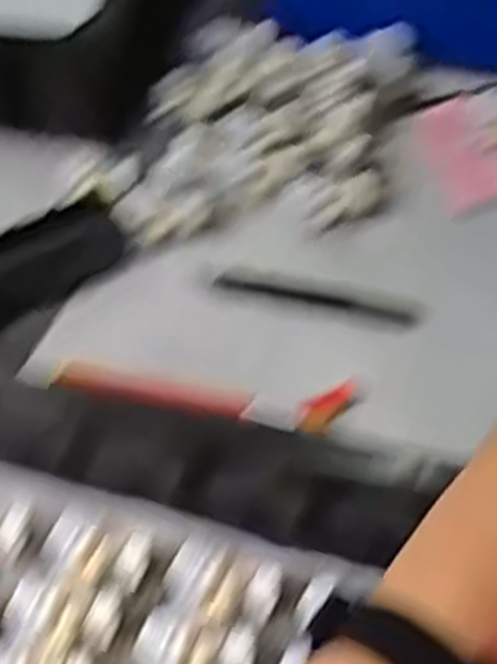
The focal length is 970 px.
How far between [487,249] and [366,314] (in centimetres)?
8.8

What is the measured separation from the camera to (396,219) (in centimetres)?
60.2

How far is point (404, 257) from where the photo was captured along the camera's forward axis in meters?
0.589

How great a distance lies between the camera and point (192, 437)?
0.480m

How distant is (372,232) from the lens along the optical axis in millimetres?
598

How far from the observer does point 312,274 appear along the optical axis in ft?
1.914

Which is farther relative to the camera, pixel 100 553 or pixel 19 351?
pixel 19 351

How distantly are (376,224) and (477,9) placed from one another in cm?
19.4

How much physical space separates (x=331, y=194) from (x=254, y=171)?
0.206 feet

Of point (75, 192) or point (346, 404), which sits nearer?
point (346, 404)

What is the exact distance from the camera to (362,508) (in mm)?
447

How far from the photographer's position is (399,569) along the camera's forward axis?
297 mm

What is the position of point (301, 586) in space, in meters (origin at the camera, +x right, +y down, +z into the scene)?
(0.024, 0.115, 0.429)

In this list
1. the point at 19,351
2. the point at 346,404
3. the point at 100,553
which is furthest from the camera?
the point at 19,351

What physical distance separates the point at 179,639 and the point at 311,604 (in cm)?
6.1

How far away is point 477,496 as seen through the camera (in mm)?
310

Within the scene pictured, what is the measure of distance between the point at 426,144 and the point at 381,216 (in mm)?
59

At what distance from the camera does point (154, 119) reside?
0.694m

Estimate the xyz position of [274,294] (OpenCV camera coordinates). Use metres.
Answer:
(0.015, -0.021, 0.587)

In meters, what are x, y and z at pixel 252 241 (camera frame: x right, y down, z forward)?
(0.003, -0.052, 0.597)

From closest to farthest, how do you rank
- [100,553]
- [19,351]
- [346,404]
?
[100,553], [346,404], [19,351]

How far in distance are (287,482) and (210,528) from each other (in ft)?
0.140

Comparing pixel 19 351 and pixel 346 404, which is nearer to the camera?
pixel 346 404
